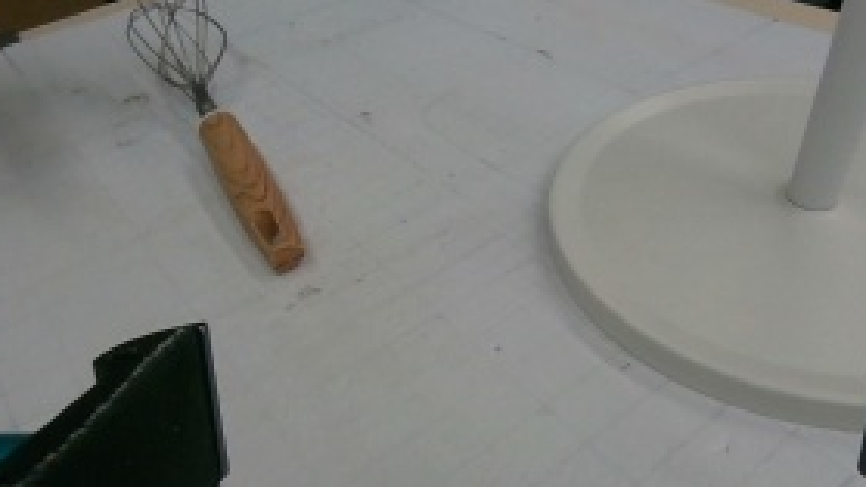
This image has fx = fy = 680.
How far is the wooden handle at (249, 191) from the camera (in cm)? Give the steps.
True size ≈ 2.2 cm
Edge pixels: (230, 201), (275, 179)
Size in the image = √((275 − 230)² + (201 − 179)²) = 50 px
Depth = focal length × true size ÷ size in the image = 680 × 2.2 ÷ 50 = 29.9 cm
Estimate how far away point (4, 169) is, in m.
0.370
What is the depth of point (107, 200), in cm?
33.6
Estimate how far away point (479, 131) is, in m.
0.349
